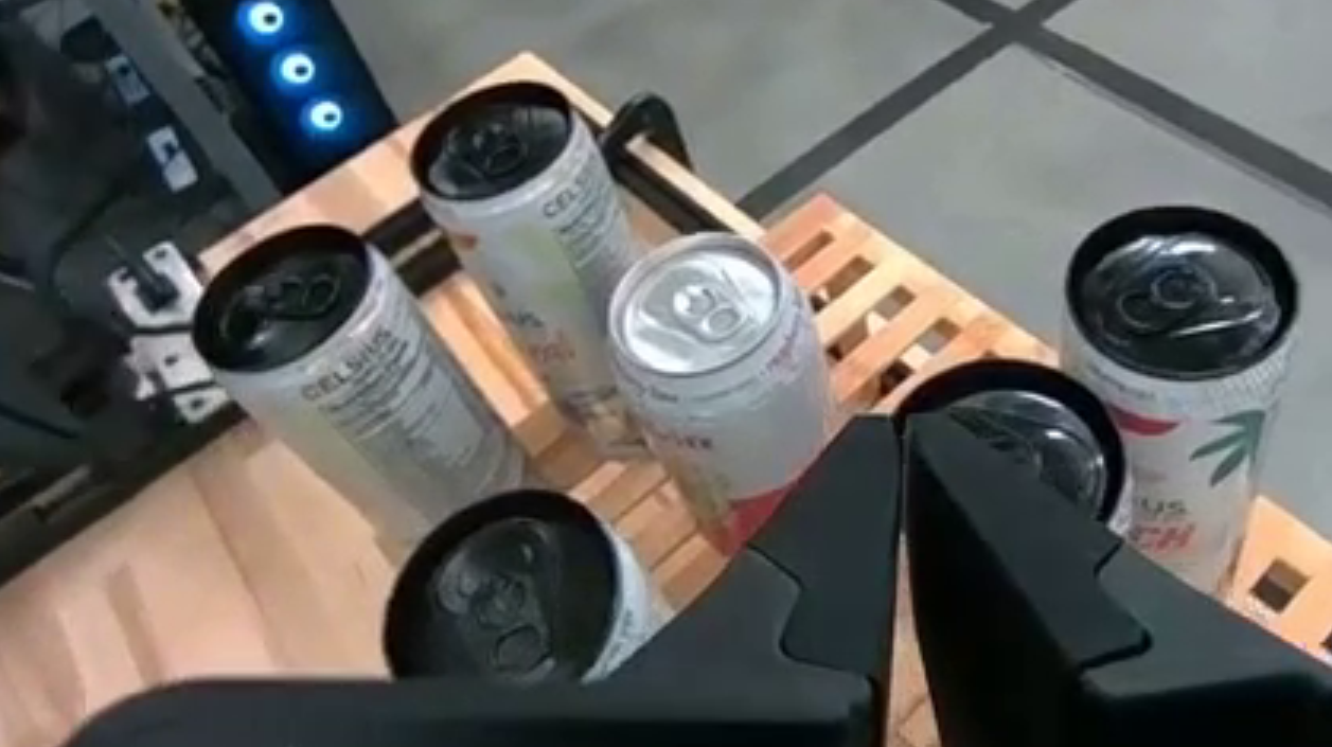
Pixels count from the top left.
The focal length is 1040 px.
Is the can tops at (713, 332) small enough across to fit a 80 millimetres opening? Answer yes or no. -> Yes
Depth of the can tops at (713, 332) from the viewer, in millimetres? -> 304 millimetres
